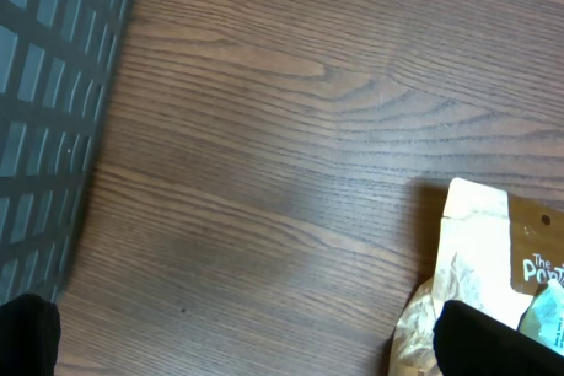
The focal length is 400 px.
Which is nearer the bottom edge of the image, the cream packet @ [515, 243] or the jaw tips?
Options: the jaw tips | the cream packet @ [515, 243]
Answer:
the jaw tips
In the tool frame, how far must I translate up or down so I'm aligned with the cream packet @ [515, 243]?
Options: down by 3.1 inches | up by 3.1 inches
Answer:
down by 3.1 inches
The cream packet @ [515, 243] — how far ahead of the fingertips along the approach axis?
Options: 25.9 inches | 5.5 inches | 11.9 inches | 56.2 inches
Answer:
5.5 inches
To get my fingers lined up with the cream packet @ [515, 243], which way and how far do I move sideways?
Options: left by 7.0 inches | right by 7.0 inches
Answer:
right by 7.0 inches
